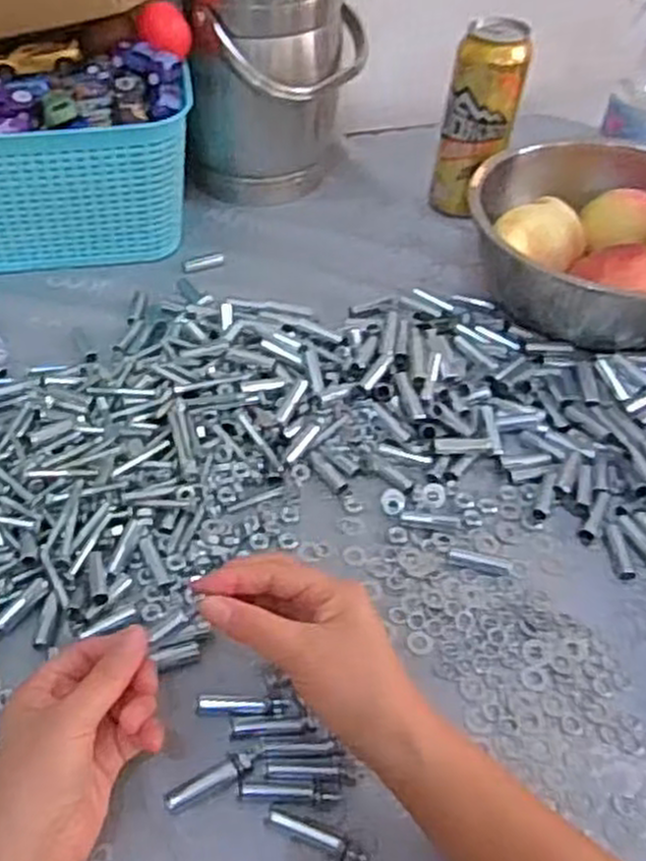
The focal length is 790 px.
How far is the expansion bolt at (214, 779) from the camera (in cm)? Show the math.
Edges: (166, 810), (253, 755)
Real size ≈ 5.6 cm
Apparent size = √((253 - 166)² + (810 - 755)²) = 103 px
Distance from the camera = focal length · real size / apparent size = 790 · 5.6 / 103 = 43.0 cm
